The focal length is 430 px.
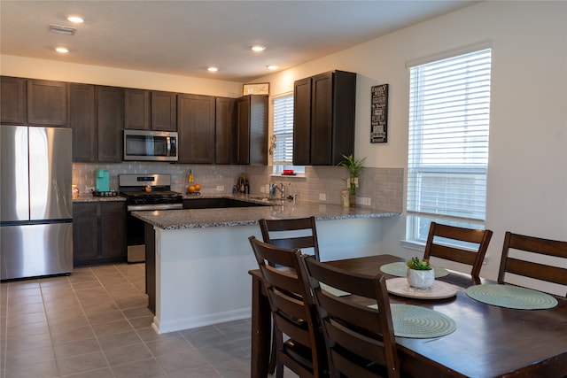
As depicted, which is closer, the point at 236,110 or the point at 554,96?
the point at 554,96

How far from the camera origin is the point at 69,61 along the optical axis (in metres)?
5.66

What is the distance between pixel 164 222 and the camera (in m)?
3.21

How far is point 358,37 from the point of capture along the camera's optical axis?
4.41 meters

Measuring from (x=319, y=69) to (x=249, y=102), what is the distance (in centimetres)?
138

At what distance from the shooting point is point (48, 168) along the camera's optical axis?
15.8 ft

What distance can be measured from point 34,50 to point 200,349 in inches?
163

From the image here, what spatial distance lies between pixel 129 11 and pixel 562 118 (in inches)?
136

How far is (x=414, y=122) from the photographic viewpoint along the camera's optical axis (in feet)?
13.3

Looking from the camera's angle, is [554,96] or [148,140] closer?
[554,96]

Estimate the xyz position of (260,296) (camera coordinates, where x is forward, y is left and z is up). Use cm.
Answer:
(236, 13, -59)

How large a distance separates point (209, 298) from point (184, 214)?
2.45ft

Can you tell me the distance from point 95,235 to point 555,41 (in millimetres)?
5149

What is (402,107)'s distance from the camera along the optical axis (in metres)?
4.15

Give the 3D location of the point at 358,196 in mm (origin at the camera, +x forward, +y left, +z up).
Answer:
(4668, -808, -77)

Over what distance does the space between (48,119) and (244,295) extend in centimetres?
352

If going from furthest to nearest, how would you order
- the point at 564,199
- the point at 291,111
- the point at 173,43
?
1. the point at 291,111
2. the point at 173,43
3. the point at 564,199

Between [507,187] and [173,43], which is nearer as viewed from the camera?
[507,187]

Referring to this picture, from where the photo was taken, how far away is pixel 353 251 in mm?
4270

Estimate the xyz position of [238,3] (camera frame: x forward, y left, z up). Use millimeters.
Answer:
(3529, 365, 1512)

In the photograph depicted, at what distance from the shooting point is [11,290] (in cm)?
440

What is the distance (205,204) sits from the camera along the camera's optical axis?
20.6 ft

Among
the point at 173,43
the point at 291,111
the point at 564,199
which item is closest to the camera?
the point at 564,199
